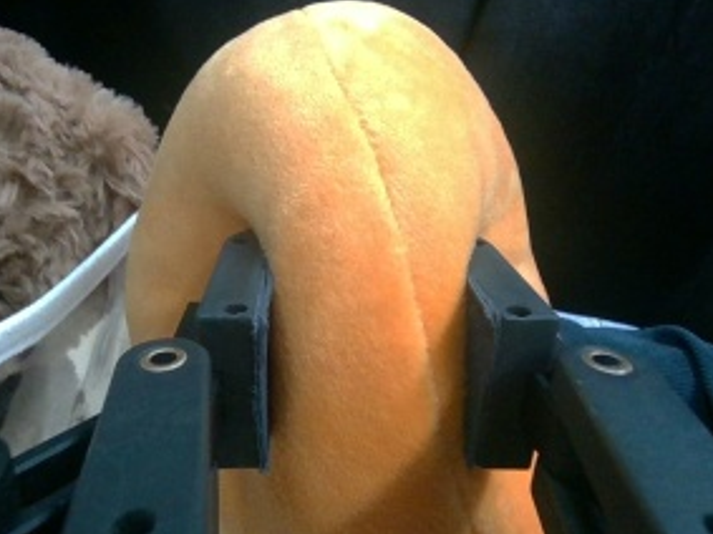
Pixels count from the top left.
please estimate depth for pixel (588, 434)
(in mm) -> 66 millimetres
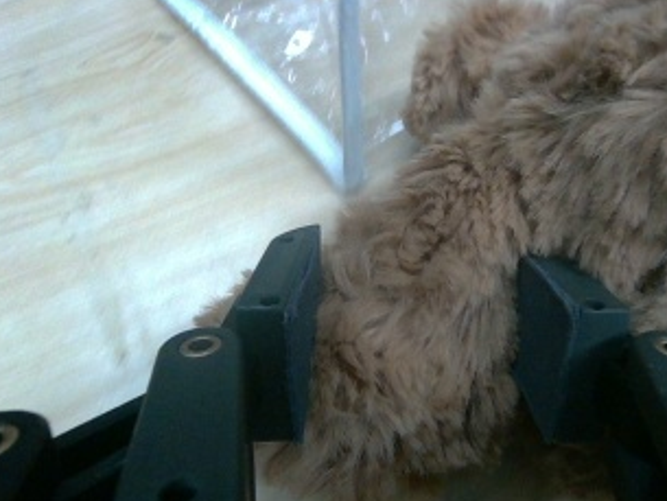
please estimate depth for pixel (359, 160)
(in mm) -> 179 millimetres
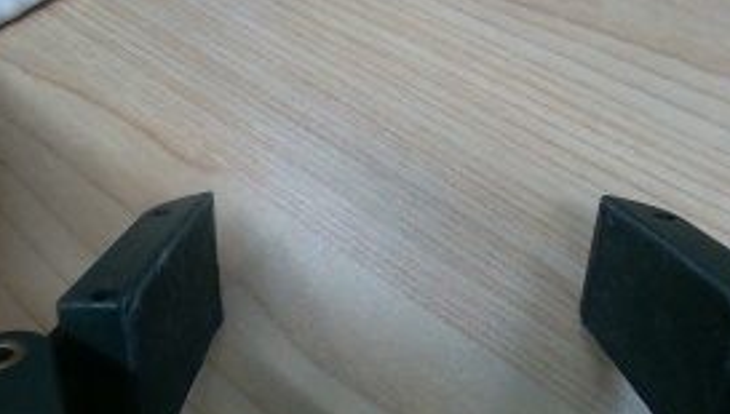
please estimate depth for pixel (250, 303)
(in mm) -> 108 millimetres
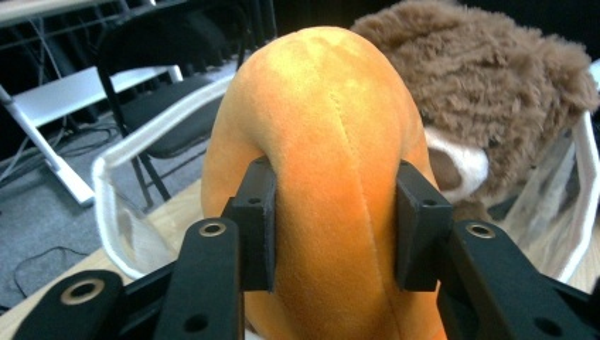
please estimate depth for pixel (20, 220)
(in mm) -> 1338 millimetres
